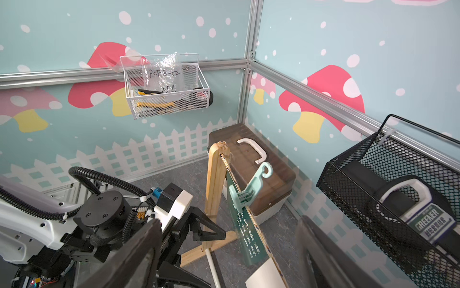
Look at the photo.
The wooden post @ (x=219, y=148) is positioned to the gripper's left.
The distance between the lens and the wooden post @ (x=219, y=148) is 21 centimeters.
